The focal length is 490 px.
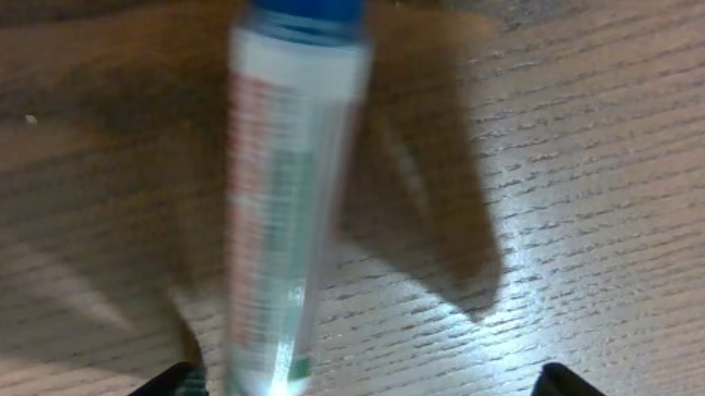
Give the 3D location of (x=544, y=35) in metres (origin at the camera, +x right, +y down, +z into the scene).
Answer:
(0.030, -0.025, 0.076)

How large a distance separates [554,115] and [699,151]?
0.109 ft

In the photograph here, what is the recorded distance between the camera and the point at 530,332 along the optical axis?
0.108 meters

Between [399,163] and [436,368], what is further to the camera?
[436,368]

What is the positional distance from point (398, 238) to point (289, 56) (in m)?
0.040

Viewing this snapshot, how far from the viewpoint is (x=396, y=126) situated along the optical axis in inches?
3.12

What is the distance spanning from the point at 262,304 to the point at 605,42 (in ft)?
0.240

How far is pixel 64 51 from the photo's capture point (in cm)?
6.7

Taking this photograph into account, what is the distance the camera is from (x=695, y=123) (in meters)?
0.088

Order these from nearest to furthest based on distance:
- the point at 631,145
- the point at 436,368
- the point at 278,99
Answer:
the point at 278,99 < the point at 631,145 < the point at 436,368

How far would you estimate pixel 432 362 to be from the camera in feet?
0.354

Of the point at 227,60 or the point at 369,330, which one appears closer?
the point at 227,60

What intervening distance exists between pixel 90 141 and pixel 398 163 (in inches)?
1.88

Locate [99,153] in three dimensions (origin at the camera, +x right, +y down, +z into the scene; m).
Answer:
(-0.038, -0.007, 0.074)

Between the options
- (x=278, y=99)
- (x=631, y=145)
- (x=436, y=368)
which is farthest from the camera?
(x=436, y=368)

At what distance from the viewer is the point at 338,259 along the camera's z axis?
0.296ft

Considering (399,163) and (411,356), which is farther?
(411,356)

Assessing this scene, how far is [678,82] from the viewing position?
0.083 m

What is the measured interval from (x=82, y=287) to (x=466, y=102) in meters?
0.073

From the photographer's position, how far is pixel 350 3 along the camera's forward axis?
0.066m

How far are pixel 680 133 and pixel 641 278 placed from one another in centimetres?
3.5

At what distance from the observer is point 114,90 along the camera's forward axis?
0.230ft

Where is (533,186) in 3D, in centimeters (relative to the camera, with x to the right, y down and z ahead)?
(3.4, -0.2, 8.9)
